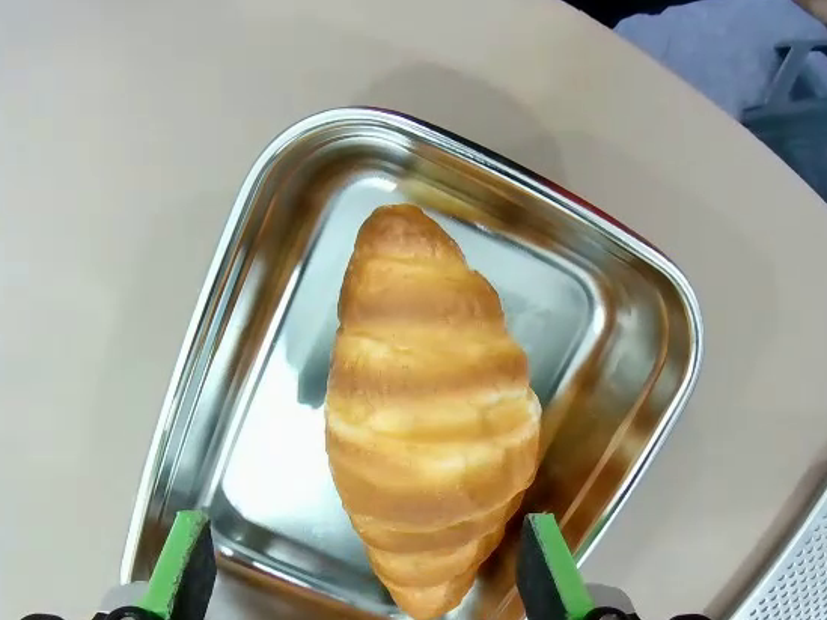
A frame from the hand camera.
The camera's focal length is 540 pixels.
teleop here, will the croissant at x=430, y=405 fit between the pads at 10 cm open? Return a boolean.
true

Guess how far the steel tray at x=247, y=268 is from the lens. [cm]
14.3 cm

Distance of the croissant at x=430, y=405 from the lens, in cm?
14.6 cm

